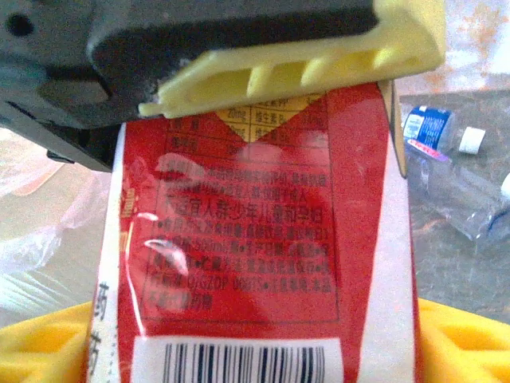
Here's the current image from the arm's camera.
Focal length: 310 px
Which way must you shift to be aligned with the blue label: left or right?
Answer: Right!
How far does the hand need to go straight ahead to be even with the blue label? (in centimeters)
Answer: 32.8 centimeters from the fingertips.
